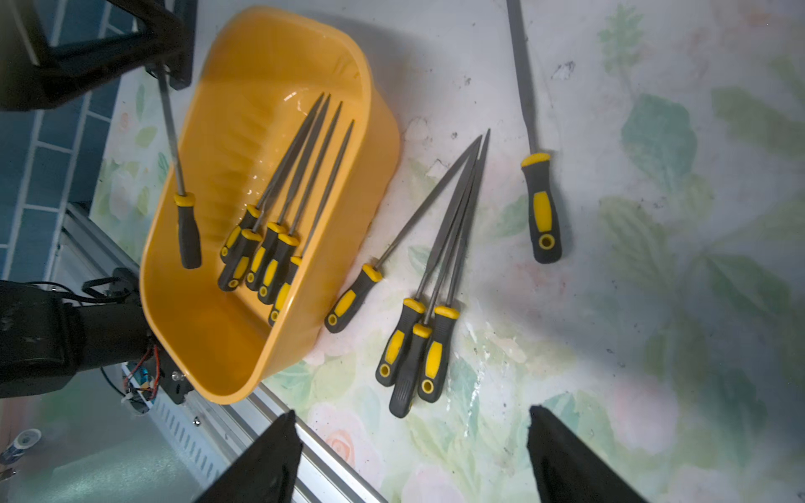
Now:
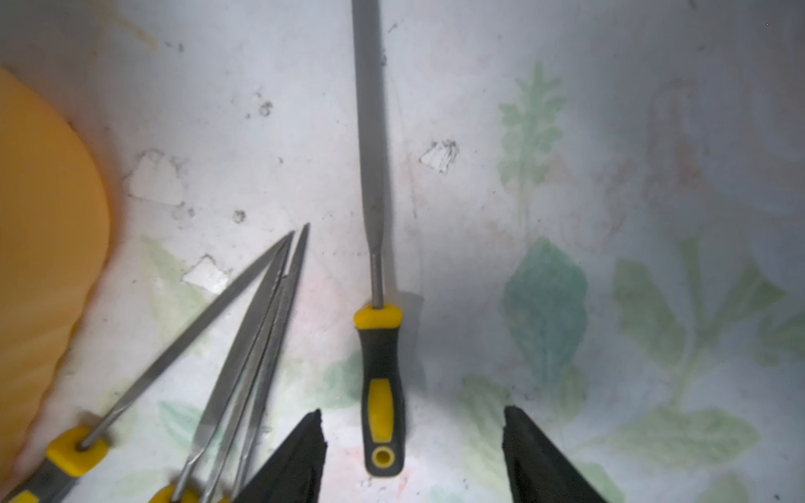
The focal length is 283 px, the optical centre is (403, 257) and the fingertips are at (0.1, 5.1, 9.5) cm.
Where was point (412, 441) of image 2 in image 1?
[566, 253]
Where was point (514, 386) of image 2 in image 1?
[643, 199]
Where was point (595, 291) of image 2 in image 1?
[697, 116]
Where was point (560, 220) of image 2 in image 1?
[655, 79]
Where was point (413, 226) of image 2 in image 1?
[551, 113]
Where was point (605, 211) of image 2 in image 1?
[690, 64]
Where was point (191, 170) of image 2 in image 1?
[432, 120]
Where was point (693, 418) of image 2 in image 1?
out of view
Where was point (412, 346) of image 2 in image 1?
[558, 184]
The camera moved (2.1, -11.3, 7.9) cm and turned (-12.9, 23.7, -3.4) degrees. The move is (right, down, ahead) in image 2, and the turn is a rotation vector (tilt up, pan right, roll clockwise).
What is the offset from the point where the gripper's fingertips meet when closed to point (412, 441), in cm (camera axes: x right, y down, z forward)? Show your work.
Match in image 1: (566, 253)
Lens distortion: small
With the camera's turn undone = (566, 253) rotated by (12.9, -23.7, 3.4) degrees = (437, 197)
Disparity in y = 197 − 441 = -244 px
Pixels from centre = 197 − 257 = -60 px
Depth = (focal length × move down − pixels from centre × move ahead) ÷ disparity = (283 × (-11.3) − (-60) × 7.9) ÷ (-244) = (-3197.9 − (-474)) ÷ (-244) = -2723.9 ÷ (-244) = 11.2 cm
Right of the camera ≈ 0.4 cm
Down from the camera ≈ 6.8 cm
Offset = (right, down, depth) − fingertips = (0.4, 6.8, 11.2) − (0.1, 5.1, 9.5) = (0.3, 1.7, 1.7) cm
Would closing now pinch that exact spot? no
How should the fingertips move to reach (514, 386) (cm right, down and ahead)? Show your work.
Match in image 1: (643, 199)
Lens distortion: small
With the camera's turn undone = (643, 199) rotated by (12.9, -23.7, 3.4) degrees = (499, 158)
Disparity in y = 158 − 386 = -228 px
Pixels from centre = 158 − 257 = -99 px
Depth = (focal length × move down − pixels from centre × move ahead) ÷ disparity = (283 × (-11.3) − (-99) × 7.9) ÷ (-228) = (-3197.9 − (-782.1)) ÷ (-228) = -2415.8 ÷ (-228) = 10.6 cm
Right of the camera ≈ 4.2 cm
Down from the camera ≈ 4.5 cm
Offset = (right, down, depth) − fingertips = (4.2, 4.5, 10.6) − (0.1, 5.1, 9.5) = (4.1, -0.6, 1.1) cm
Would closing now pinch that exact spot? maybe
